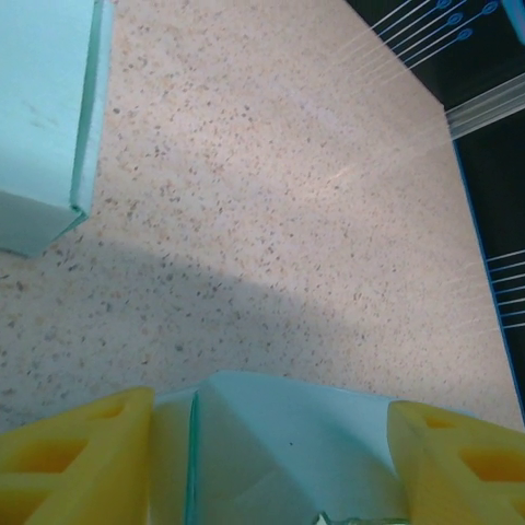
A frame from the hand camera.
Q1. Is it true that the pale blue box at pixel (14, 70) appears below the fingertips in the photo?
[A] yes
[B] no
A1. B

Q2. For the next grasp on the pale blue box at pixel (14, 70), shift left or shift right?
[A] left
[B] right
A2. A

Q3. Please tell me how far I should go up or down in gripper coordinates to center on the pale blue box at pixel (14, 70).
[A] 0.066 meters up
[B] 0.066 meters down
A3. A

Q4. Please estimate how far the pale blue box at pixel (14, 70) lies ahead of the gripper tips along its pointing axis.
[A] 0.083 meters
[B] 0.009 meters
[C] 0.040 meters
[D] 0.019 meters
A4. A

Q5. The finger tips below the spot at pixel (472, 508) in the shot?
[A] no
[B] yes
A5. A

